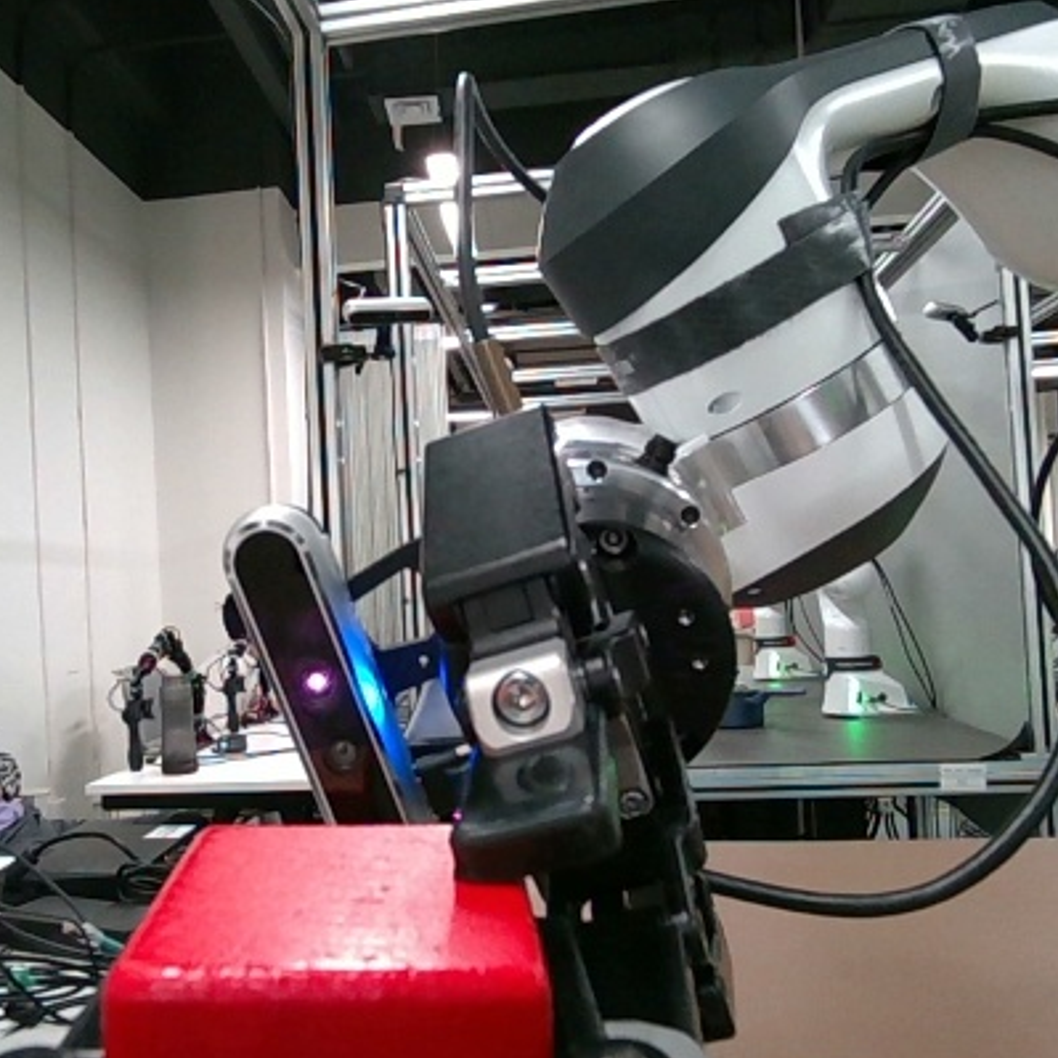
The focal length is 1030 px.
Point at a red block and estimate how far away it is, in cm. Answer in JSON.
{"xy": [327, 1011], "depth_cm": 10.9}
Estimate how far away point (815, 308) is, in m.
0.314
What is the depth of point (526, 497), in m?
0.190
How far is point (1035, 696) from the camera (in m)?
2.009
